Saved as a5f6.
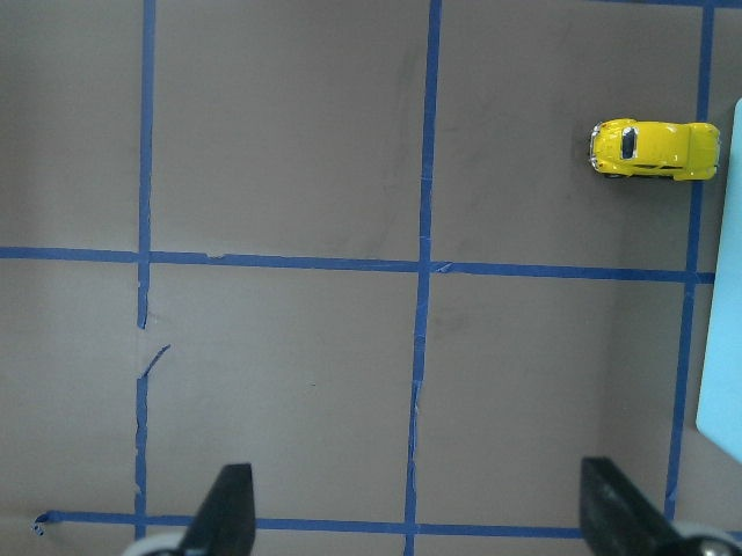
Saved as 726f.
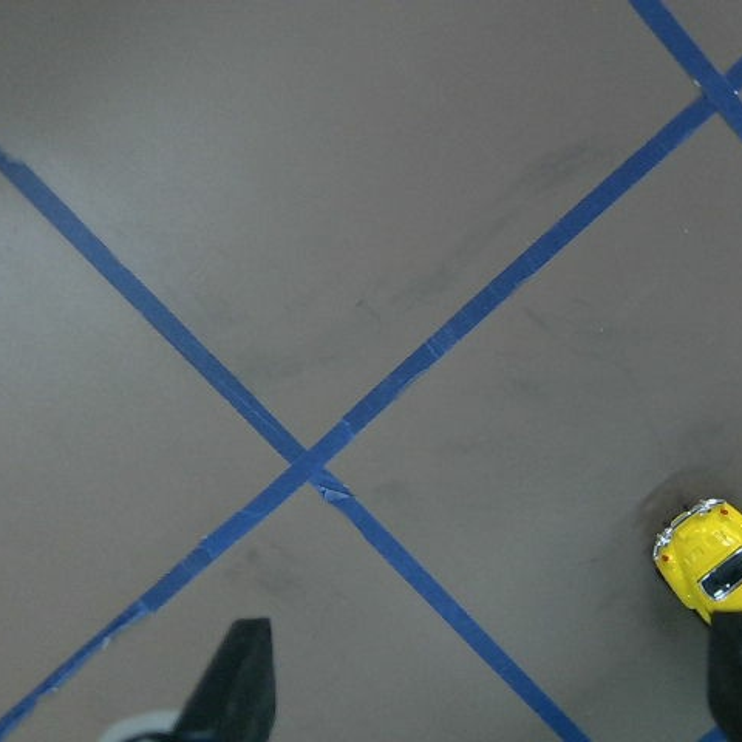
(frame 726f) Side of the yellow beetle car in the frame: right.
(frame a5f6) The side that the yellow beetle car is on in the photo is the right.
